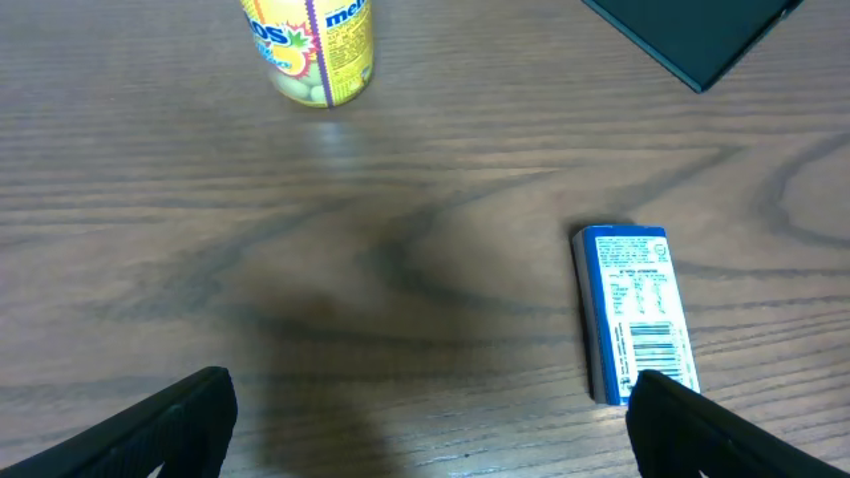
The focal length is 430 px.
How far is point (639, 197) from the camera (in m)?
0.226
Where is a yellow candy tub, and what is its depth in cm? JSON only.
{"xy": [312, 48], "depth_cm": 18.7}
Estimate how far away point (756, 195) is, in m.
0.232
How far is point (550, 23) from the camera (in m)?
0.263
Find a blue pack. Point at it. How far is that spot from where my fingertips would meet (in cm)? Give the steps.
Where the fingertips would meet: pixel (423, 391), depth ~ 9.5 cm
Blue pack: pixel (635, 308), depth ~ 18.1 cm
Forward = object depth - fingertip depth = 18.1 - 9.5 = 8.6 cm
Right of the fingertips ~ 8.9 cm
Down from the fingertips ~ -0.4 cm
Total distance = sqrt(forward**2 + right**2 + down**2) = sqrt(8.6**2 + 8.9**2 + (-0.4)**2) = 12.4 cm
